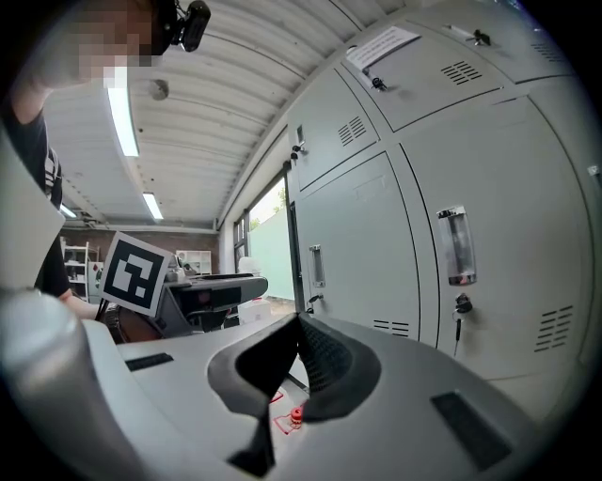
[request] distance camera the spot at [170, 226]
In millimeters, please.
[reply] 2968
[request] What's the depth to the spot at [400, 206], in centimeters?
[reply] 20.9
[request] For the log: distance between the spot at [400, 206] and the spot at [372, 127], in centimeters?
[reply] 19.0
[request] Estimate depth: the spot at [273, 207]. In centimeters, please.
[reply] 213.3
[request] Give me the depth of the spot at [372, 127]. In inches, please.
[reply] 9.4
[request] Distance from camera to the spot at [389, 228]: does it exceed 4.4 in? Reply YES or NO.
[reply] YES
